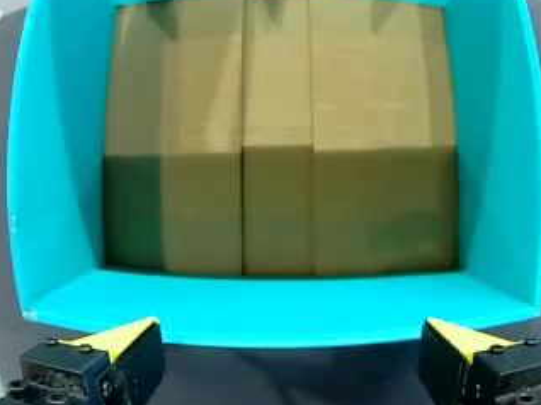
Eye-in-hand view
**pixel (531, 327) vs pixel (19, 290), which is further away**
pixel (531, 327)

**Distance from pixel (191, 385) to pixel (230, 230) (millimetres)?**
181 millimeters

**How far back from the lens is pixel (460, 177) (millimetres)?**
316 millimeters

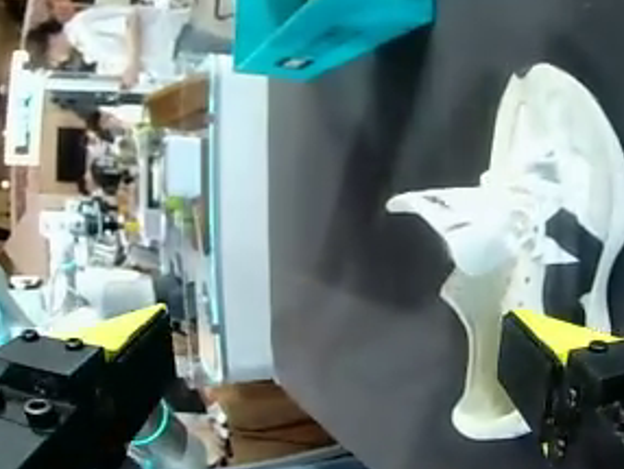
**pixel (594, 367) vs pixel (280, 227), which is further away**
pixel (280, 227)

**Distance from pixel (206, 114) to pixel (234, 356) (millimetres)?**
827 millimeters

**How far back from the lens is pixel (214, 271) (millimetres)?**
1470 millimeters

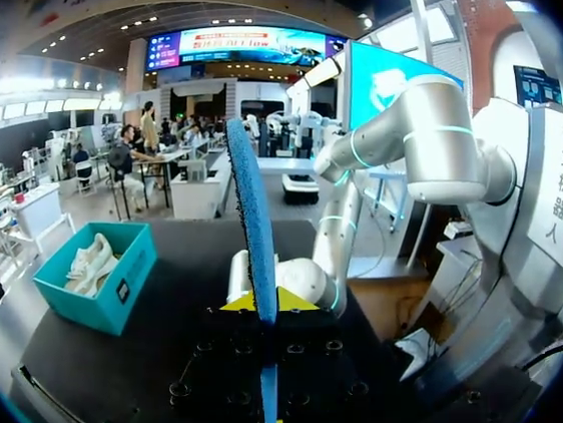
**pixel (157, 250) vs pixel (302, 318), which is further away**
pixel (157, 250)

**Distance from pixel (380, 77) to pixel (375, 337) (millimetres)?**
1456 millimeters

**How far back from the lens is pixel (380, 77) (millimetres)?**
1110 millimeters

